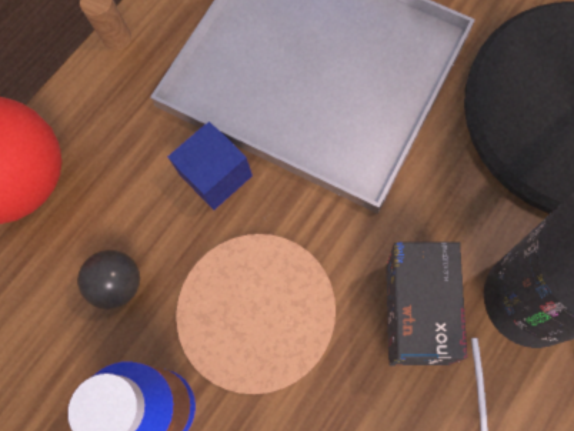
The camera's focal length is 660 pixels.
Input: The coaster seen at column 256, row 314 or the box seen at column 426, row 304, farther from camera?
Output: The coaster
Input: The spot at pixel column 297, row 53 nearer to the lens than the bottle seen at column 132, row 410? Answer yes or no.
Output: No
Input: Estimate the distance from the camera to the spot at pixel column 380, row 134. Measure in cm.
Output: About 43.1cm
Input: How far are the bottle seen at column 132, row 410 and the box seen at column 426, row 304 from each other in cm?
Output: About 15.0cm
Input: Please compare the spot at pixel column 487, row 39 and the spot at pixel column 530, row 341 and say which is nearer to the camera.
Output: The spot at pixel column 530, row 341
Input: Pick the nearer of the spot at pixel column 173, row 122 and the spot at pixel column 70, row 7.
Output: The spot at pixel column 173, row 122
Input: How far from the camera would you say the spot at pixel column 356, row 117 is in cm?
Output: About 43.5cm
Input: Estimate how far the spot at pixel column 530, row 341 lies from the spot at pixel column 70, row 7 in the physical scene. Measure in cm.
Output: About 132.1cm
